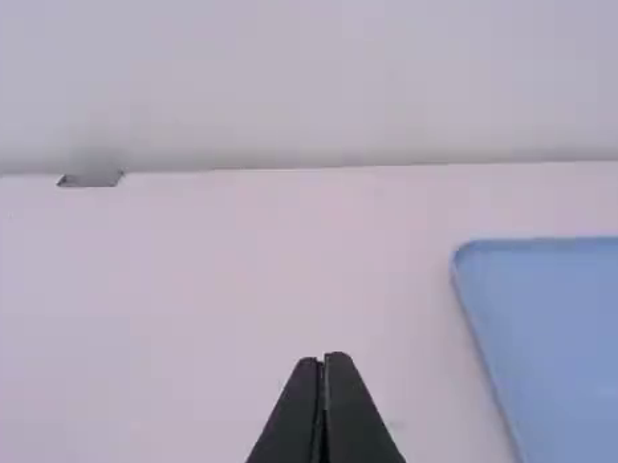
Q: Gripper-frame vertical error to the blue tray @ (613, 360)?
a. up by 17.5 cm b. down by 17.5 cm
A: b. down by 17.5 cm
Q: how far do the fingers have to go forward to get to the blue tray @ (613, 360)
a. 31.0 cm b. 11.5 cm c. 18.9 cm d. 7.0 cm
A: c. 18.9 cm
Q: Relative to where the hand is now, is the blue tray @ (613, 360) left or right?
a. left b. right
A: b. right
